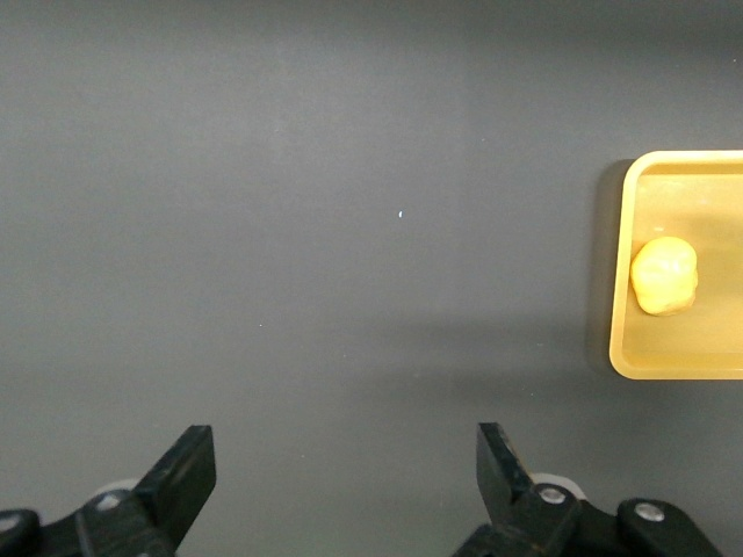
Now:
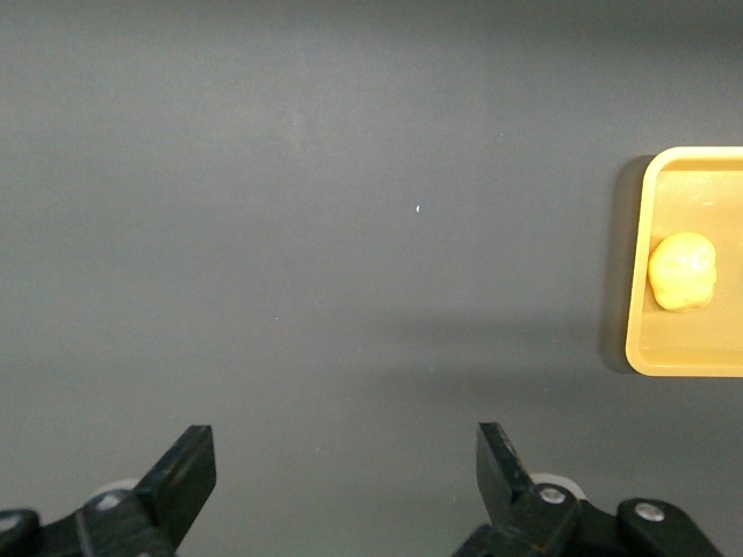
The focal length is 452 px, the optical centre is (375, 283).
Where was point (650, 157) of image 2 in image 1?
[630, 161]
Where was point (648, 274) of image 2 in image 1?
[630, 278]
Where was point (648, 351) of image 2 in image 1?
[631, 354]
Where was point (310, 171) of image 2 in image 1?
[292, 177]
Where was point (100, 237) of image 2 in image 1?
[81, 245]
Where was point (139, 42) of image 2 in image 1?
[119, 49]
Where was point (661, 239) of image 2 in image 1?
[642, 244]
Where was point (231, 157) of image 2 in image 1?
[213, 164]
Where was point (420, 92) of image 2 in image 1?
[402, 98]
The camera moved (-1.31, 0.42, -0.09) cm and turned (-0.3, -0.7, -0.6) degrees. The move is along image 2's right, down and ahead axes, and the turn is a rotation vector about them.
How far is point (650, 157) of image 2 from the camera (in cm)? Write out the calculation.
Match in image 1: (630, 161)
Lens distortion: small
Corrected for the turn = (630, 161) rotated by (0.3, 0.7, 0.6) degrees = (639, 160)
Shift in x = 639 − 650 = -11 px
Pixels from centre = 639 − 375 = 264 px
Depth = (focal length × move right − pixels from centre × move ahead) / shift = (452 × (-1.31) − 264 × (-0.09)) / (-11) = (-592.12 − (-23.76)) / (-11) = -568.36 / (-11) = 51.7 cm
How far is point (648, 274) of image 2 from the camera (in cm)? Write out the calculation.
Match in image 1: (630, 278)
Lens distortion: small
Corrected for the turn = (630, 278) rotated by (0.3, 0.7, 0.6) degrees = (637, 278)
Shift in x = 637 − 648 = -11 px
Pixels from centre = 637 − 375 = 262 px
Depth = (focal length × move right − pixels from centre × move ahead) / shift = (452 × (-1.31) − 262 × (-0.09)) / (-11) = (-592.12 − (-23.58)) / (-11) = -568.54 / (-11) = 51.7 cm
